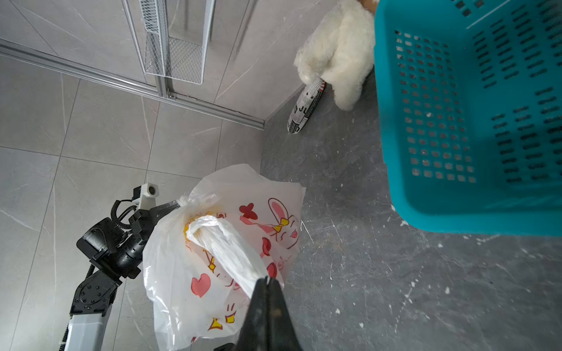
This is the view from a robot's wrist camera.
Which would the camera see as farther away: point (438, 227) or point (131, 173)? point (131, 173)
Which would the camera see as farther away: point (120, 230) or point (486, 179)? point (120, 230)
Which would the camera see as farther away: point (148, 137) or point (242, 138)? point (242, 138)
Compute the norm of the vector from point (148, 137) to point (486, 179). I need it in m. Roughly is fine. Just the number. 0.89
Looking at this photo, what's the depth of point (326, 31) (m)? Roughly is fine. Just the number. 0.32
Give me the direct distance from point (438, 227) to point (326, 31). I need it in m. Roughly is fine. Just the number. 0.30
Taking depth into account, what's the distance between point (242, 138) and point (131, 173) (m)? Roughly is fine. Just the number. 0.44
